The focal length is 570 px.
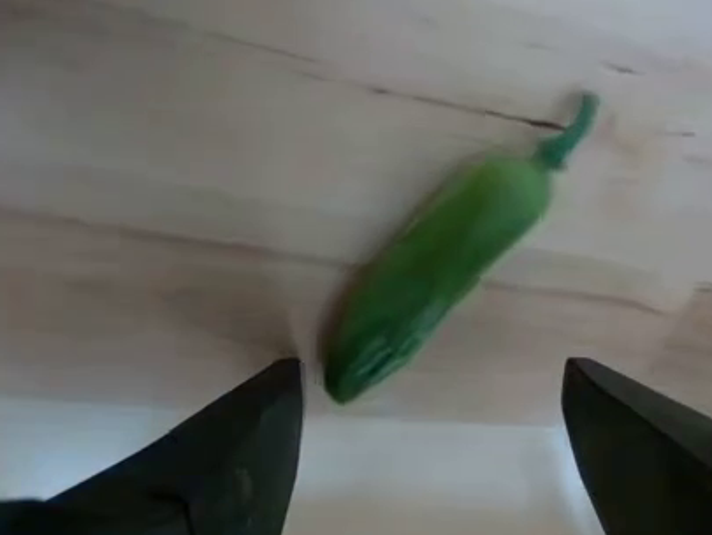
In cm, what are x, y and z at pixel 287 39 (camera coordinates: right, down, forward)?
(-1.0, -3.3, 8.6)

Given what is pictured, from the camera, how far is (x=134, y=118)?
87mm

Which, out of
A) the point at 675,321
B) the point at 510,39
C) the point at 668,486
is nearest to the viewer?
the point at 668,486

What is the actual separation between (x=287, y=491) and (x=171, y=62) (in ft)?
0.23

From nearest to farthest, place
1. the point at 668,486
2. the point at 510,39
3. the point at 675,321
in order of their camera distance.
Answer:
the point at 668,486, the point at 510,39, the point at 675,321

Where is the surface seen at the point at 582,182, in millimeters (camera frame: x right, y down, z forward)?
(43, -16, 106)

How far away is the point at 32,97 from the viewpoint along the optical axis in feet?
0.27

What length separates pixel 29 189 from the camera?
0.09 m

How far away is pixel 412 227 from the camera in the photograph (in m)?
0.10

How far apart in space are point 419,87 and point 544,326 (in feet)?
0.19

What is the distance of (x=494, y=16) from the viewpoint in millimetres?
90

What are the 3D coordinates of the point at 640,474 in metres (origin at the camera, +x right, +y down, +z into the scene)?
(0.040, 0.029, 0.077)

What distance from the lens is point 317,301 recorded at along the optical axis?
107 mm

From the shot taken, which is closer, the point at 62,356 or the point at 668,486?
the point at 668,486

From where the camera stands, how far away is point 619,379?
93 millimetres

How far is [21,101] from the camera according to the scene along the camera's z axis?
0.08 meters

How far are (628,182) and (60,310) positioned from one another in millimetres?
106

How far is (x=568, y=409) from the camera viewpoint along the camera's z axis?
4.04 inches

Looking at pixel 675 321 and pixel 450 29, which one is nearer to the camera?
pixel 450 29

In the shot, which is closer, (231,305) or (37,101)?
(37,101)

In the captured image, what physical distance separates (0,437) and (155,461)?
5.9 centimetres
